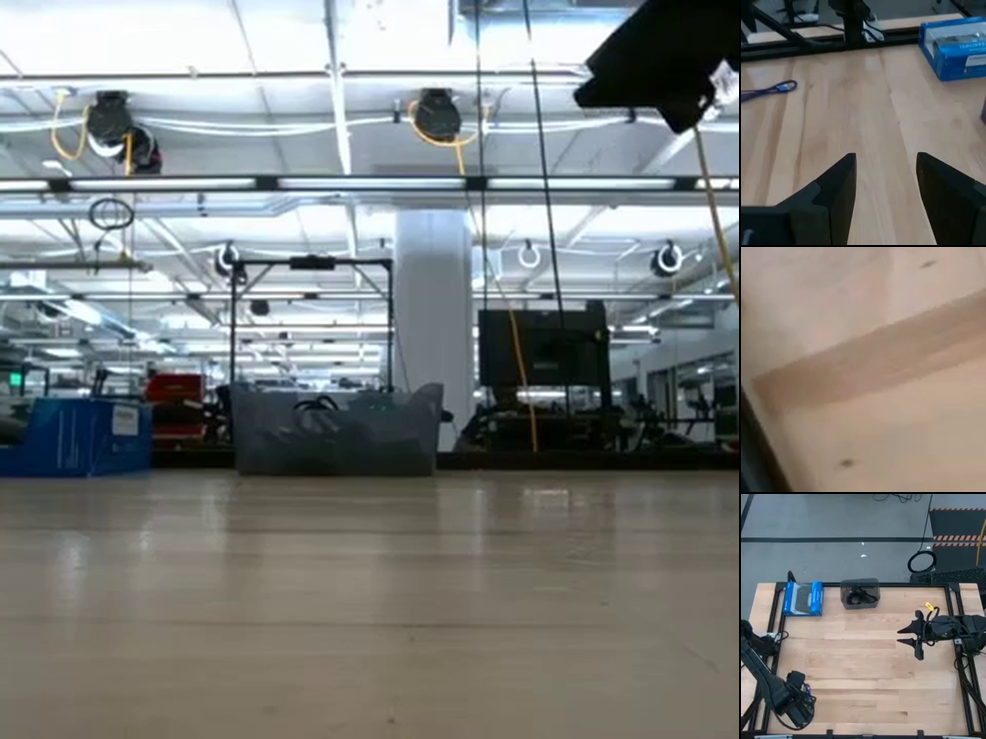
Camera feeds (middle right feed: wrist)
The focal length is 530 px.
1. Give me the depth of the point at <950, 264>. In millimetres, please.
roughly 225 millimetres
2. Distance of the point at <748, 461> from the lens, in millimetres?
roughly 265 millimetres
3. Which sits closer to the camera, the point at <771, 440> or the point at <950, 385>, in this frame?
the point at <950, 385>
4. Answer this for the image: the point at <940, 290> closer to the camera than the point at <853, 486>?
yes
5. Find the distance between the point at <889, 376> and the camera. In millimetres, please.
roughly 247 millimetres
6. Now find how far the point at <950, 385> is from the point at <950, 264>. In millimetres, please.
roughly 52 millimetres
